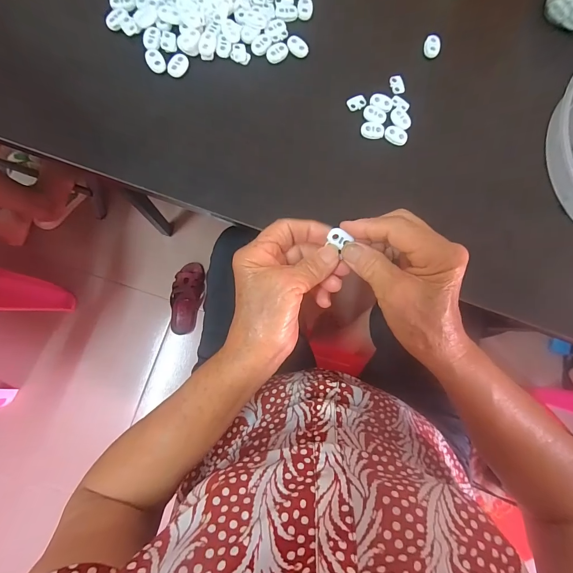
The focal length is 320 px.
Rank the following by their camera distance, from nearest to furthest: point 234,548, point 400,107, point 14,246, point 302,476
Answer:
point 234,548
point 302,476
point 400,107
point 14,246

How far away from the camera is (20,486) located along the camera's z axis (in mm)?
1035

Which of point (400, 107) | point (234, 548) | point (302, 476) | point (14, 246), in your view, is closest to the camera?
point (234, 548)

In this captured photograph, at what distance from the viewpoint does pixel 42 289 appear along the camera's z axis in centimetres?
85.8

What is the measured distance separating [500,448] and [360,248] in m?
0.19

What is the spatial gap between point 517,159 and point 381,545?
14.36 inches

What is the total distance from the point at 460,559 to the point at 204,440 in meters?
0.19

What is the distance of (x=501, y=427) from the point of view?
239 millimetres

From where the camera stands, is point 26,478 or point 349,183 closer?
point 349,183

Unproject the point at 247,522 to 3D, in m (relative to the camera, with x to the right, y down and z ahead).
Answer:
(-0.025, 0.152, 0.206)

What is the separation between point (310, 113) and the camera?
31.3 cm

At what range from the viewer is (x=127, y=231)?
103.3cm

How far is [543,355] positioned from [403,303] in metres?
1.19

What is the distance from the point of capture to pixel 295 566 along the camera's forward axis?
0.19 meters

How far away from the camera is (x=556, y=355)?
1065mm

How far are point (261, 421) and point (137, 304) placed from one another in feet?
2.87

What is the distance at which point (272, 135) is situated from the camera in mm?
318

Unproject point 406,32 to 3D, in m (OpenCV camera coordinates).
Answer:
(0.128, -0.272, 0.339)

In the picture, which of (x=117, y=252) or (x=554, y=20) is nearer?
(x=554, y=20)

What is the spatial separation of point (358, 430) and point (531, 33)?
0.47 metres

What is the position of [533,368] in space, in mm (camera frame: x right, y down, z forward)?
(849, 281, 1090)

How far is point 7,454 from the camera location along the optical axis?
1.01m
